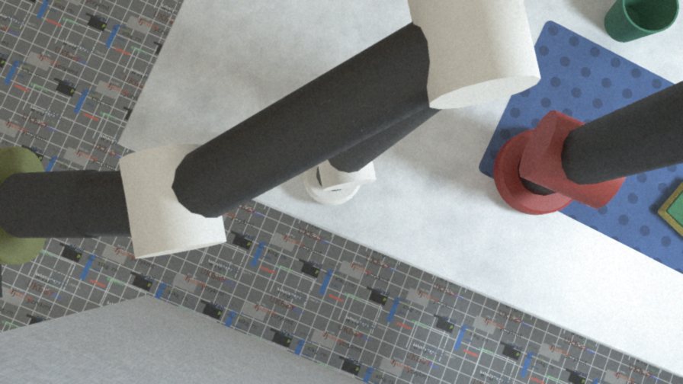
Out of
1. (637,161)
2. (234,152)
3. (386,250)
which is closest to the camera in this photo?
(234,152)

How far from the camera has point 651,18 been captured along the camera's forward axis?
1.022 m

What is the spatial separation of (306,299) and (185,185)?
4.614 feet

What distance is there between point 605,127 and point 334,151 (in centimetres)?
41.5

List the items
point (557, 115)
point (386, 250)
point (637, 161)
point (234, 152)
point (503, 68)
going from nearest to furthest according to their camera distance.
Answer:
point (503, 68)
point (234, 152)
point (637, 161)
point (557, 115)
point (386, 250)

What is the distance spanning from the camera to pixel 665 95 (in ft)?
1.992

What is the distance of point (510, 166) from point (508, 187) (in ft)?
0.104

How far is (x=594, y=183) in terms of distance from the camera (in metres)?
0.817

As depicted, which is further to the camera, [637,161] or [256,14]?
[256,14]

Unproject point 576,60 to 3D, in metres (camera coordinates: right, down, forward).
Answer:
(0.369, -0.206, 1.033)

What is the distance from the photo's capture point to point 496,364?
1.842 metres

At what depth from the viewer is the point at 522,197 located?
0.966 metres

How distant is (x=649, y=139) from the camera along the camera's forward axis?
627 millimetres

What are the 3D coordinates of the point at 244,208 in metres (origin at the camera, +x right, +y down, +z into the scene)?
(-0.269, 0.045, 1.824)

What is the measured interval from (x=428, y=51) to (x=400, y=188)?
0.622m

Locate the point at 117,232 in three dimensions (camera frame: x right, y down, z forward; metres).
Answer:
(-0.162, 0.030, 0.476)

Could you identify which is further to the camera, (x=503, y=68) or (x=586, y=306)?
(x=586, y=306)

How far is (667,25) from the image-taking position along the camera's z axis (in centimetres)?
96.9

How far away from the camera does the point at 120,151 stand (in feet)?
5.938

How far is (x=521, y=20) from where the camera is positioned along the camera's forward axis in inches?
14.34

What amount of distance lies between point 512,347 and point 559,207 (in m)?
0.986

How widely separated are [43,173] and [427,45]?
0.316 m
